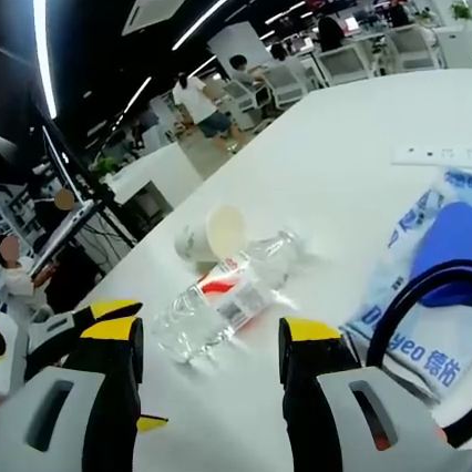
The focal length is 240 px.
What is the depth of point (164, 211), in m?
2.18
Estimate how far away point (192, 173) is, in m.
2.14
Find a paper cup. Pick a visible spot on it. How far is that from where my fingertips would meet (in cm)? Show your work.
Where the fingertips would meet: at (227, 311), depth ≈ 12.8 cm
Paper cup: at (215, 238), depth ≈ 27.5 cm
Forward = object depth - fingertip depth = 27.5 - 12.8 = 14.7 cm
Right of the fingertips ≈ -0.3 cm
Down from the fingertips ≈ -2.8 cm
Straight-line distance = √(forward² + right² + down²) = √(14.7² + (-0.3)² + (-2.8)²) = 15.0 cm
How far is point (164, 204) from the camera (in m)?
2.10
